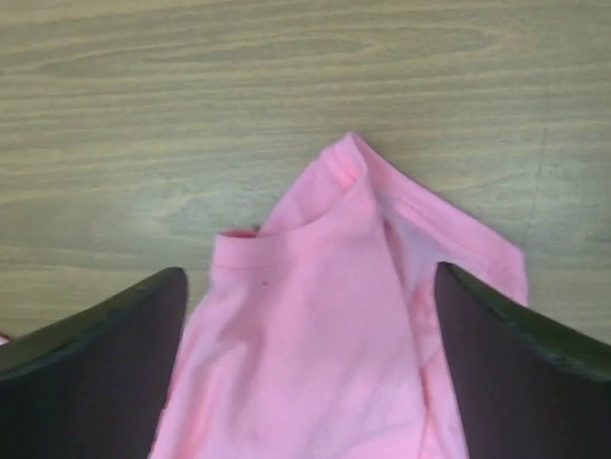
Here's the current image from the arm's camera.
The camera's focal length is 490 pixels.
Q: Where along the depth axis is the spot at (481, 454), counting from the camera, in inches? Answer in JSON.
A: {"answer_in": 4.3}
Q: So is the spot at (531, 90) further from the camera than 20 in, would you say? Answer in JSON.
A: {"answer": false}
Q: Say how far the spot at (531, 90) is from the spot at (385, 122). Use inches. Answer in JSON.
A: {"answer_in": 3.1}
Q: Distance from camera to the spot at (142, 254): does it exceed 20 in? Answer in JSON.
A: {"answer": false}
Q: Depth reading at the spot at (395, 81), in inches? Answer in JSON.
A: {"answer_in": 10.2}
Q: How much distance separates the camera from the spot at (346, 378), in inches? Answer in JSON.
A: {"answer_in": 10.9}
Q: Measure how far the spot at (142, 254) and the spot at (371, 70) are from each other. Use inches. Answer in JSON.
A: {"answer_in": 6.8}
Q: Give the depth of the spot at (371, 70) relative to the camera. Use inches. Answer in JSON.
A: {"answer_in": 10.3}
